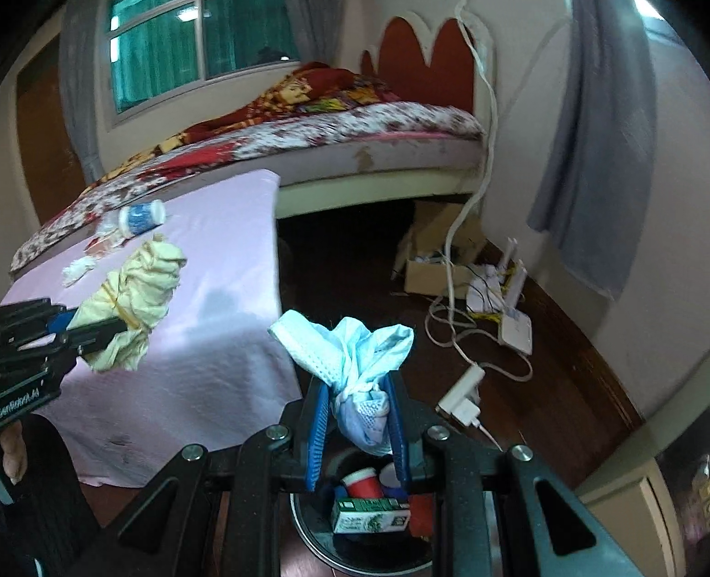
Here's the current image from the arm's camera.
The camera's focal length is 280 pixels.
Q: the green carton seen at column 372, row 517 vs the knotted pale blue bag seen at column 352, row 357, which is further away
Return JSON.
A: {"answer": "green carton"}
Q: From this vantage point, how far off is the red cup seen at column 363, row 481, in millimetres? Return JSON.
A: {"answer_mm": 415}
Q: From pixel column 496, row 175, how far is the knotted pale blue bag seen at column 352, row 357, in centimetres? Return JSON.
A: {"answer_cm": 99.6}
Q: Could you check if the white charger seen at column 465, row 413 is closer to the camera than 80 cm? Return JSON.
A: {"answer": true}
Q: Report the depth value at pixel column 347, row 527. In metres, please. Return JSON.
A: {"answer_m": 0.324}
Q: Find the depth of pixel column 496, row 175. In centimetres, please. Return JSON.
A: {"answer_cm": 85.6}
